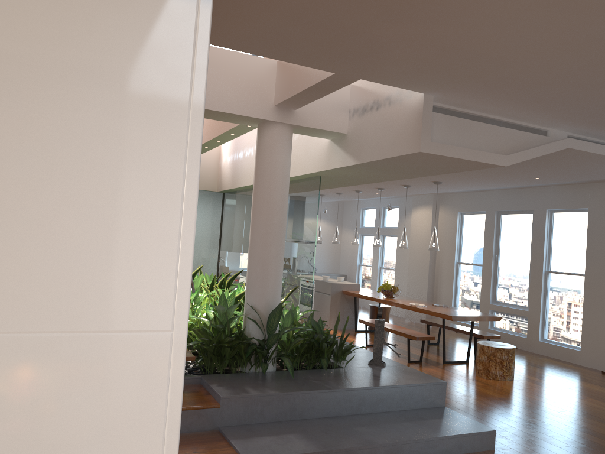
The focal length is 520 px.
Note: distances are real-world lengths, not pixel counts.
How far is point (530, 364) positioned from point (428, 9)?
6.43m

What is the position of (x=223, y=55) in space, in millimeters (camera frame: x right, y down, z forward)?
(-671, -1449, 4424)

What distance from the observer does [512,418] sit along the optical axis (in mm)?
4964

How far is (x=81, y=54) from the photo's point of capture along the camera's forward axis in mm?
1008

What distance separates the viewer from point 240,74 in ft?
14.7

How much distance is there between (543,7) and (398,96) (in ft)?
5.95

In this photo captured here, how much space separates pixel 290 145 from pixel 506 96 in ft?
6.10

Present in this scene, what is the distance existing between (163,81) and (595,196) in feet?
26.6

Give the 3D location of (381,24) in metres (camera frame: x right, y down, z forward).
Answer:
(0.42, -1.07, 2.77)

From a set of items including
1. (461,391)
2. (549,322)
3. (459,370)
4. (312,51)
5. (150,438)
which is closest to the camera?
(150,438)

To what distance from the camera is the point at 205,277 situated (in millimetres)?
7813

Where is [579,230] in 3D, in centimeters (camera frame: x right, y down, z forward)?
(426, 5, 807)

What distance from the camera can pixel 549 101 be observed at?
3.91 m

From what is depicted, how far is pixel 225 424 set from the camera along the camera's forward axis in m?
3.81

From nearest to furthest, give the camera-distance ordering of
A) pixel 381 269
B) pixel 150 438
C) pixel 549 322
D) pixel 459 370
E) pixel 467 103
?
pixel 150 438 → pixel 467 103 → pixel 459 370 → pixel 549 322 → pixel 381 269

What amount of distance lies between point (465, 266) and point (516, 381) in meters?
3.91

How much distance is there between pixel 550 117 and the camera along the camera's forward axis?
435 centimetres

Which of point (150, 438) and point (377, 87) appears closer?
point (150, 438)

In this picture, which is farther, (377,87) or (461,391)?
(461,391)

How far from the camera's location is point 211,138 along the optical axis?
6439 millimetres

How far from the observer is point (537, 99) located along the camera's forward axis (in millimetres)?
3875

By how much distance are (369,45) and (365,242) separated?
1063 cm
